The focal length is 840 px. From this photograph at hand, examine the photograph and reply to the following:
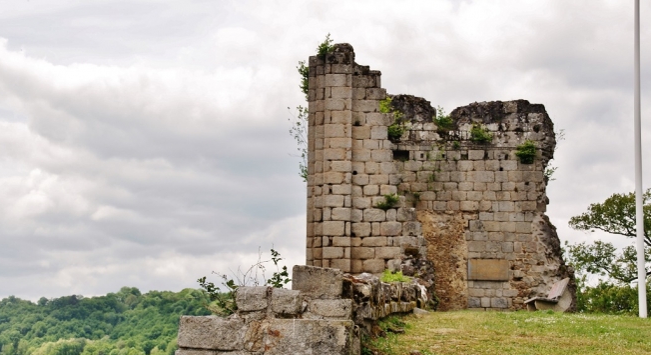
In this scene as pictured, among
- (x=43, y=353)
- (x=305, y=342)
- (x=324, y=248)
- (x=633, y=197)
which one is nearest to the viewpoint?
(x=305, y=342)

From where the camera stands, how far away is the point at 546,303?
19615mm

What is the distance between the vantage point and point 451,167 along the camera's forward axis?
20445 mm

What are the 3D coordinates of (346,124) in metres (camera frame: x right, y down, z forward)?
(0.52, -1.28, 20.23)

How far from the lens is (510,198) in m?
20.4

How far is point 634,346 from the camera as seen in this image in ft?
36.6

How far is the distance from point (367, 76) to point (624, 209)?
35.5 feet

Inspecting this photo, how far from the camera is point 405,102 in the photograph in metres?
20.8

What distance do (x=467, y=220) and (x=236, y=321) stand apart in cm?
1323

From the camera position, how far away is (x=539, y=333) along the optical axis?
40.7ft

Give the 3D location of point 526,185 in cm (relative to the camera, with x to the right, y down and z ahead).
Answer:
(491, 19, 2051)

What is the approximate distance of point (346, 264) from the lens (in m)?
19.6

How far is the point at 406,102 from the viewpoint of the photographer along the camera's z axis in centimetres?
2076

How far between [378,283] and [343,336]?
4.73m

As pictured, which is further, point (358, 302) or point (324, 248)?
point (324, 248)

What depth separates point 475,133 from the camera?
20.6 metres

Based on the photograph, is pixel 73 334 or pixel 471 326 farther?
pixel 73 334

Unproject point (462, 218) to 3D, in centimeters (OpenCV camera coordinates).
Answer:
(333, 99, 2035)

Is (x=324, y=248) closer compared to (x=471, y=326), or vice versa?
(x=471, y=326)

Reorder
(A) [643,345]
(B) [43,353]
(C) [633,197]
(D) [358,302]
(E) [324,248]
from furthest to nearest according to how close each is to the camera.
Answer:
(B) [43,353] → (C) [633,197] → (E) [324,248] → (A) [643,345] → (D) [358,302]

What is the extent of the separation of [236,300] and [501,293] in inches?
523

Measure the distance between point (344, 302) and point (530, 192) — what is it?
13.3m

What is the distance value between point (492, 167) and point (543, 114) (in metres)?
1.92
